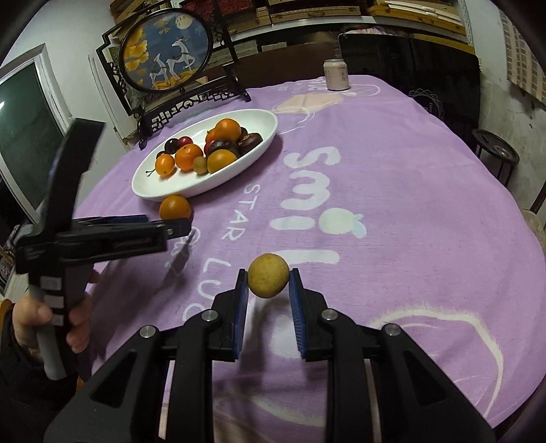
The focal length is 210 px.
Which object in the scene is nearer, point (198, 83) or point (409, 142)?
point (409, 142)

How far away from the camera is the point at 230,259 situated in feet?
0.582

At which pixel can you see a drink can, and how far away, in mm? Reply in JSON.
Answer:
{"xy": [337, 73], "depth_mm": 423}

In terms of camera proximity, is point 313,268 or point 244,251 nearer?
point 313,268

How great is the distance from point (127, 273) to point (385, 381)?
0.825ft

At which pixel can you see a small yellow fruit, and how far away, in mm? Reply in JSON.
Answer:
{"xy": [268, 275], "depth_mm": 110}

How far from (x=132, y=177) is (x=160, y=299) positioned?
344mm

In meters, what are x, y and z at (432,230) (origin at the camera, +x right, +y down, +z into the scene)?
(0.134, 0.006, 0.136)

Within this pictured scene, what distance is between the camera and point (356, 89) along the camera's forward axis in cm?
42.6

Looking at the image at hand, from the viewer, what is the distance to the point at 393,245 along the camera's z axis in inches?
5.56

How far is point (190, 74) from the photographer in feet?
1.655

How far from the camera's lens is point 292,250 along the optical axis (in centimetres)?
16.7

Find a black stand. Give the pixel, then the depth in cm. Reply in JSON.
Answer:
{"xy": [167, 61], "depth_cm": 44.5}

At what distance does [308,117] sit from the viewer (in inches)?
13.65

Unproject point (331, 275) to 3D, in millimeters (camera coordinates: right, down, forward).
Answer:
(43, 38, 142)

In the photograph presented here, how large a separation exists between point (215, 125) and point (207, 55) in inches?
13.68

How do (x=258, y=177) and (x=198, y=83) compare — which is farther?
(x=198, y=83)

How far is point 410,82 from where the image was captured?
5.392ft

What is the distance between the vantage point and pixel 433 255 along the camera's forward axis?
4.82 inches

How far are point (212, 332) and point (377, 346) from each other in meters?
0.064

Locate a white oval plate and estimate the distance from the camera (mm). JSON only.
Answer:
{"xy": [154, 187], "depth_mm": 298}
